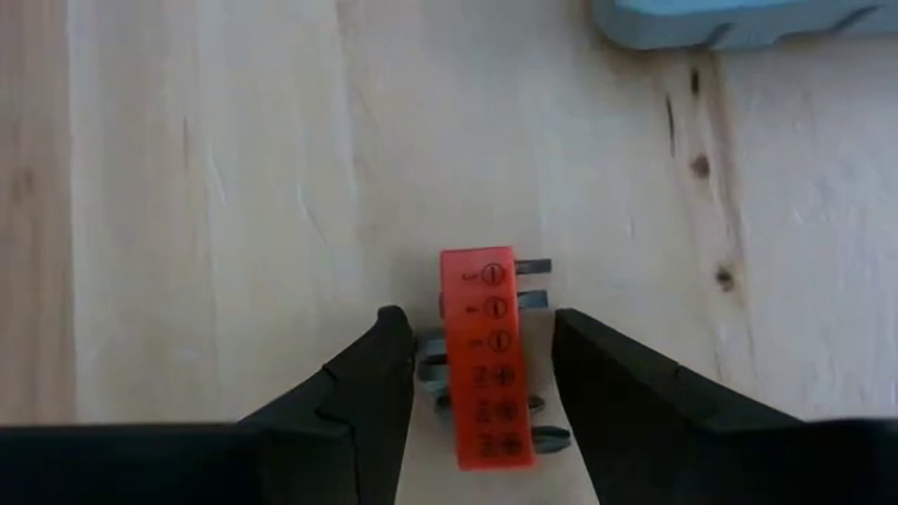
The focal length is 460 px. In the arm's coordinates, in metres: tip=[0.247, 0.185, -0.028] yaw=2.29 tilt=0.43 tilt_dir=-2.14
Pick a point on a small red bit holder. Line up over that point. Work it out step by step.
Small red bit holder: pixel (487, 357)
Going straight down, the gripper lands at: (494, 331)
Gap right in the picture ≈ -0.001 m
Gap up in the picture ≈ -0.004 m
Picture right, in the arm's axes = (cos(yaw), sin(yaw)) = (cos(2.29), sin(2.29)) = (-0.659, 0.752)
Picture up, in the arm's axes = (-sin(yaw), cos(yaw)) = (-0.752, -0.659)
Move = gap right × picture right + gap up × picture up = -0.001 × (-0.659, 0.752) + (-0.004) × (-0.752, -0.659) = (0.004, 0.002) m
Goal = tip + move = (0.247, 0.185) + (0.004, 0.002) = (0.251, 0.187) m
Distance to move = √(0.004² + 0.002²) = 0.004 m
Lined up to begin with (within 0.02 m)? 0.004 < 0.02, so yes
